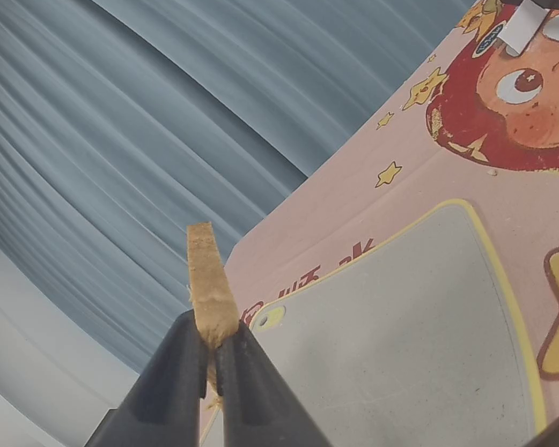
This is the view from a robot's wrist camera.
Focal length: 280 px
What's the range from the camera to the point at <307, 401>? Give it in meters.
I'd say 0.186 meters.
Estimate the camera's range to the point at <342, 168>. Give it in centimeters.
It's about 45.7 centimeters away.
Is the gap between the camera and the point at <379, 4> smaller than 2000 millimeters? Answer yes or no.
yes
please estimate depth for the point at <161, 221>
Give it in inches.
56.1 inches.
